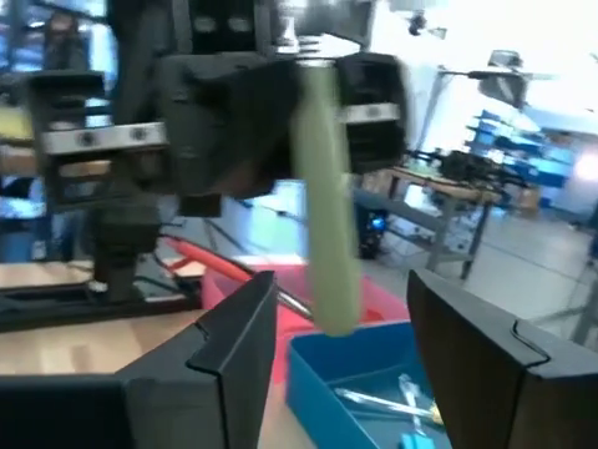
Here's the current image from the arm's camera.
### Using depth, how far is point <383, 275> from point <422, 213>? Use m. Roughly is fine.
0.6

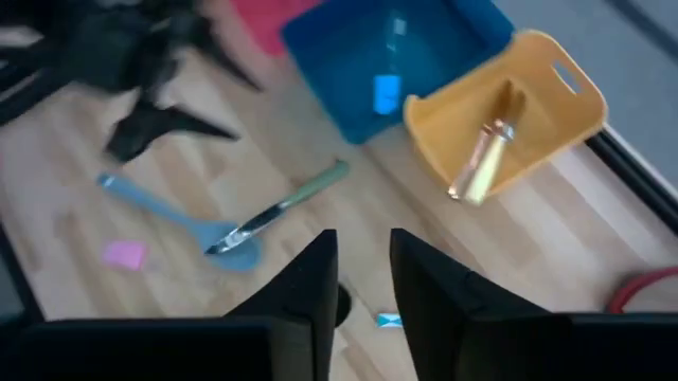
### Using depth, how far is point <394, 125> from point <247, 147>? Use m. Roughly is fine.
0.2

